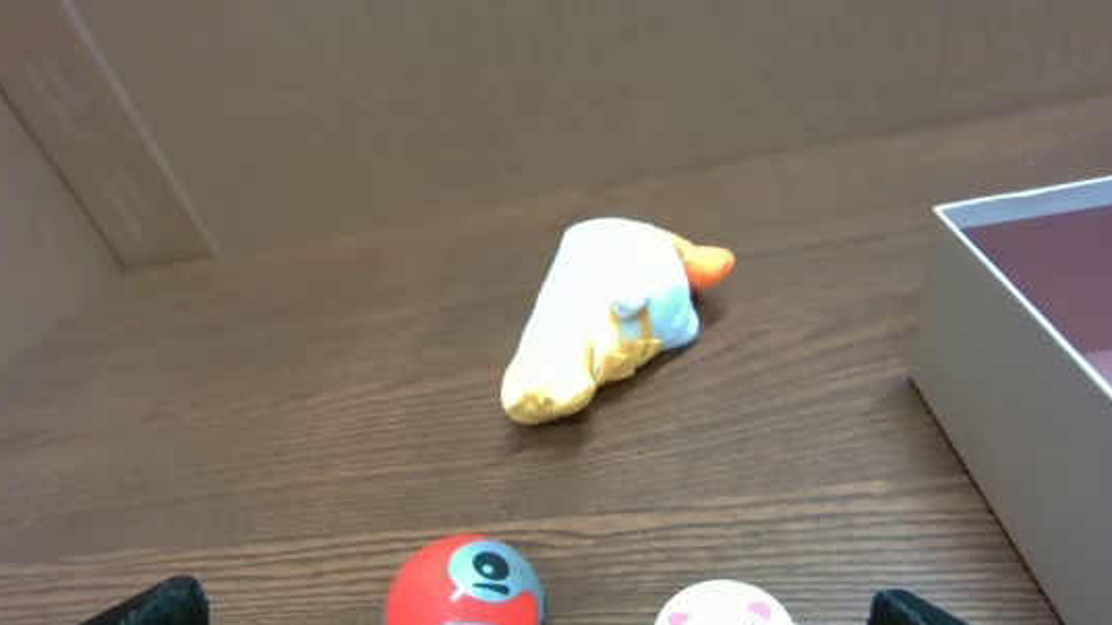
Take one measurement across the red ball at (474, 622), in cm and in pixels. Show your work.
Actual size ≈ 5.4 cm
Edges: (386, 622), (543, 622)
Apparent size = 543 - 386 = 157 px
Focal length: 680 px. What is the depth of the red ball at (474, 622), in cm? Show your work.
Depth = focal length * actual size / apparent size = 680 * 5.4 / 157 = 23.4 cm
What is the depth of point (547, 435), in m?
0.357
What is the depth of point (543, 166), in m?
0.587
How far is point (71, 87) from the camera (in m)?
0.575
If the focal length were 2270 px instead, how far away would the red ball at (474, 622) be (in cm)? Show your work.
Depth = focal length * actual size / apparent size = 2270 * 5.4 / 157 = 78.1 cm
